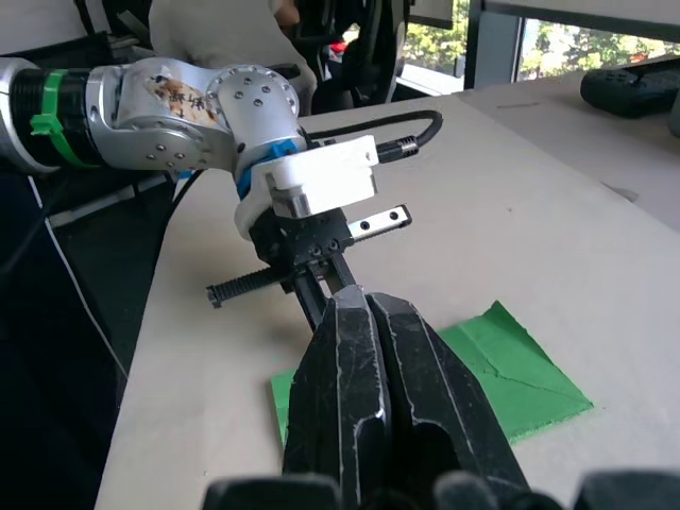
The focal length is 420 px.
[request] the point at (570,490) vs the point at (563,351), which is further away
[reply] The point at (563,351).
[request] How much more distant than the point at (288,119) is the point at (540,255) in cm? A rough figure will do. Say it as you would aloud.
[reply] Five centimetres.
[request] Tell me the distance from the viewpoint to the point at (562,176). I need it in cm. A rough figure will do. Say it as you would aloud.
[reply] Thirty-nine centimetres.
[request] Along the viewing direction, how far away is the point at (240,196) in cm? A rough figure will do. Say it as you would aloud.
[reply] Twenty-four centimetres.
[request] What depth does the camera see the point at (377,225) at in cm? A rough figure will do. Say it as you would aloud.
[reply] Twenty-three centimetres.
[request] So how far is the point at (562,176) from the point at (288,119) in cm? A rough figure will do. Say it as you would aloud.
[reply] Twenty-eight centimetres.
